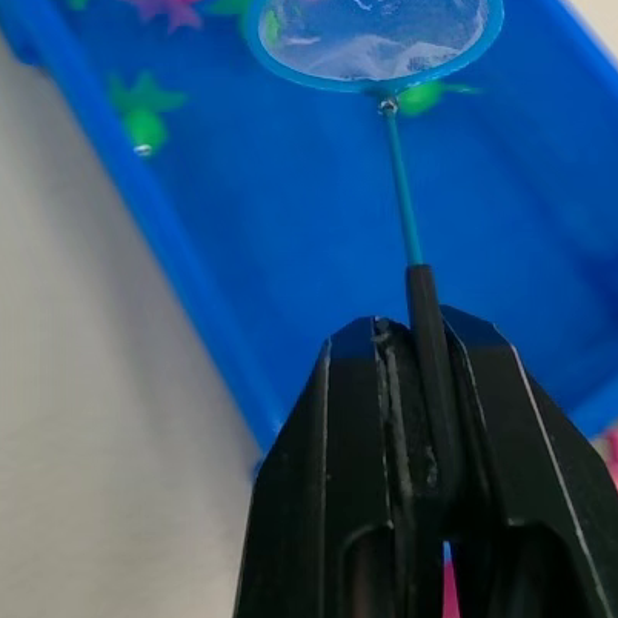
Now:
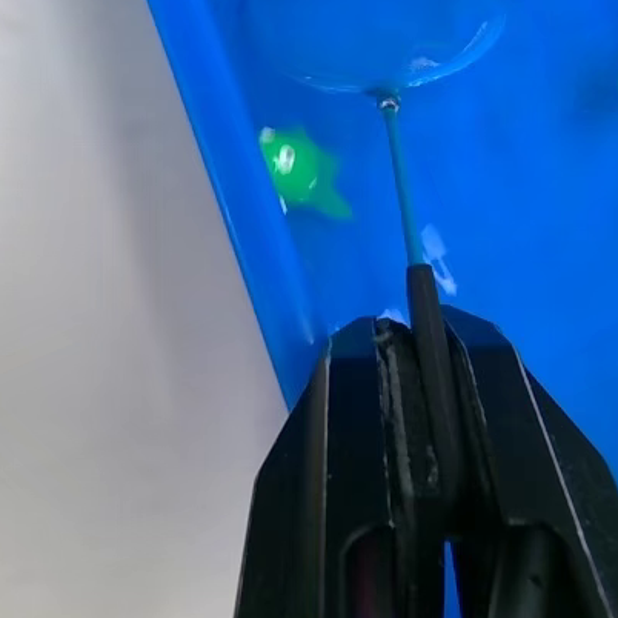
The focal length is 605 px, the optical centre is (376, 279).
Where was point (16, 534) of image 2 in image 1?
[39, 487]
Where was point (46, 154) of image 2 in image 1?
[26, 210]
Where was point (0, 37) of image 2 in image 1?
out of view
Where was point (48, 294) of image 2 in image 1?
[41, 308]
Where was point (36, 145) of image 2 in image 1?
[17, 205]
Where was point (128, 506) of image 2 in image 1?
[125, 451]
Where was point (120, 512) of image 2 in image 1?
[120, 457]
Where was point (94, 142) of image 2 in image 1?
[61, 197]
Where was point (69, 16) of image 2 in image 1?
[30, 114]
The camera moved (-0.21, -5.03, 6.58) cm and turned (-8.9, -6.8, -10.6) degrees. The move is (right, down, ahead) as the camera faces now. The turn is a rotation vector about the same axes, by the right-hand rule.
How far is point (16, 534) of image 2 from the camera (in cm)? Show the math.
In image 1: (39, 487)
Lens distortion: too large to triangulate
Estimated depth ≈ 15.9 cm
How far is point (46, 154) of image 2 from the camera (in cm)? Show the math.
In image 1: (26, 210)
Lens distortion: small
Without the rotation = (26, 210) rotated by (8.9, 6.8, 10.6) degrees = (131, 63)
Shift in y = 63 - 154 = -91 px
Pixels from centre = 63 - 279 = -216 px
Depth = (focal length · move down - pixels from centre · move ahead) / shift = (605 · (-5.03) - (-216) · 6.58) / (-91) = (-3043.15 - (-1421.28)) / (-91) = -1621.87 / (-91) = 17.8 cm
